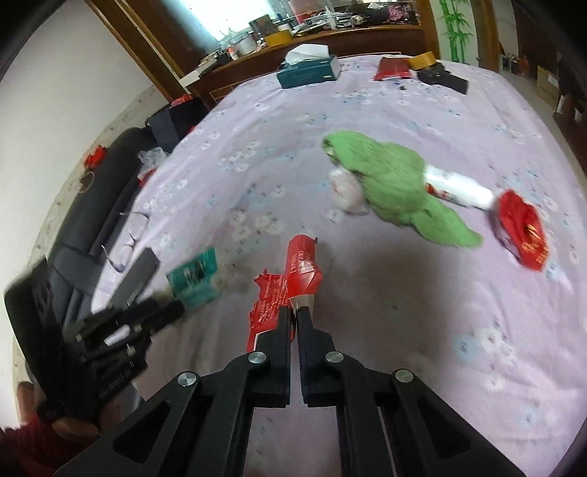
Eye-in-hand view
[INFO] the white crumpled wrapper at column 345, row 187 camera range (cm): 19.8
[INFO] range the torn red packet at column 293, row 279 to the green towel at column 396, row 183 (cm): 11.2
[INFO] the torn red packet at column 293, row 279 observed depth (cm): 14.5
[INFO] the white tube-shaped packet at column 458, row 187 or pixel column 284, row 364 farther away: white tube-shaped packet at column 458, row 187
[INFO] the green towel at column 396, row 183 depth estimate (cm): 16.1
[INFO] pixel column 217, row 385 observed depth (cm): 6.6
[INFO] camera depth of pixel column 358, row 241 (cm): 20.7
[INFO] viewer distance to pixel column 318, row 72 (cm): 39.6
